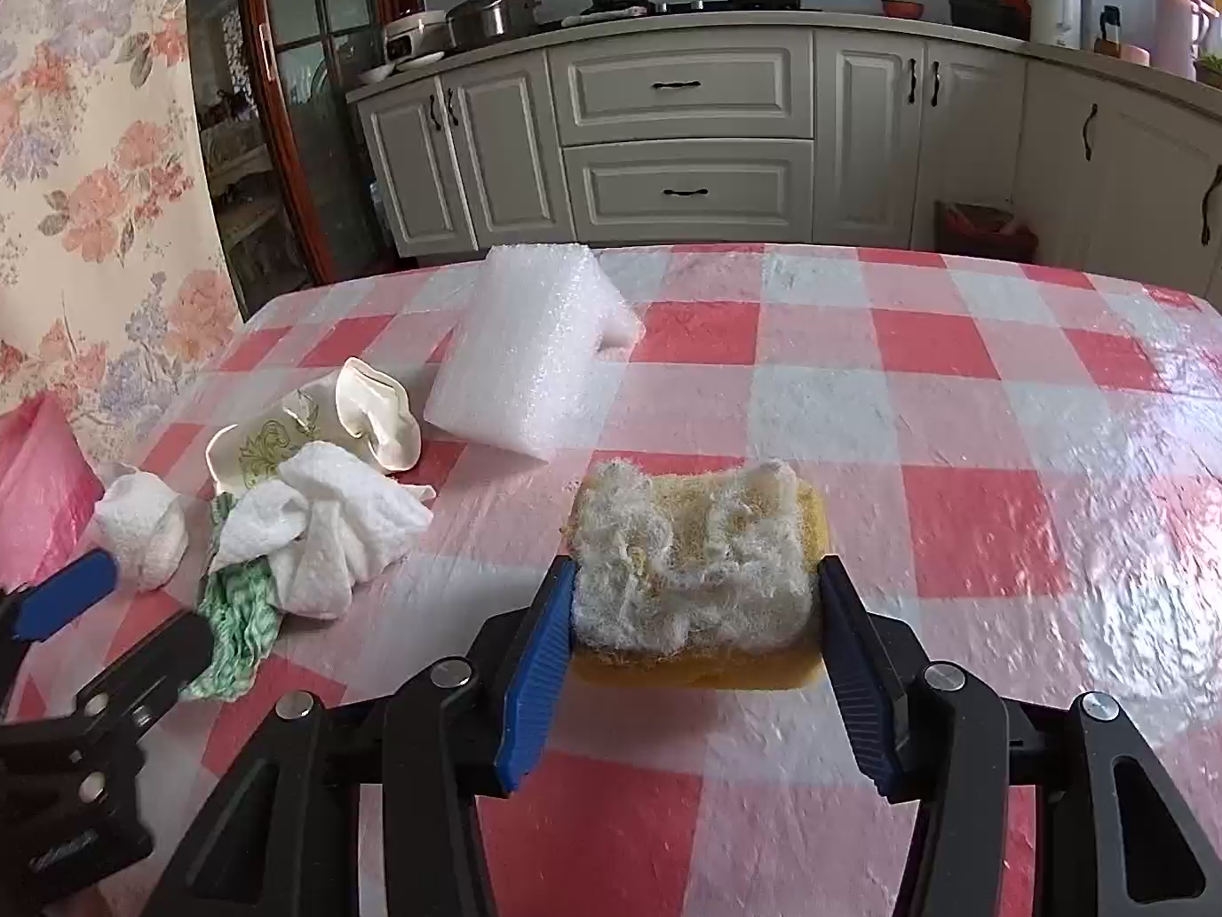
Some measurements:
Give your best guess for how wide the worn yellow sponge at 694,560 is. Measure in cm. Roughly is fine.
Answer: About 5 cm.
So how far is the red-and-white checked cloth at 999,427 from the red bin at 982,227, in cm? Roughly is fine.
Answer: It comes to 125 cm.
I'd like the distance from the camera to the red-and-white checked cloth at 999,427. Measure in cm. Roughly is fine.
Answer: It's roughly 20 cm from the lens.
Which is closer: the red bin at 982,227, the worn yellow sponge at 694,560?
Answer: The worn yellow sponge, it seems.
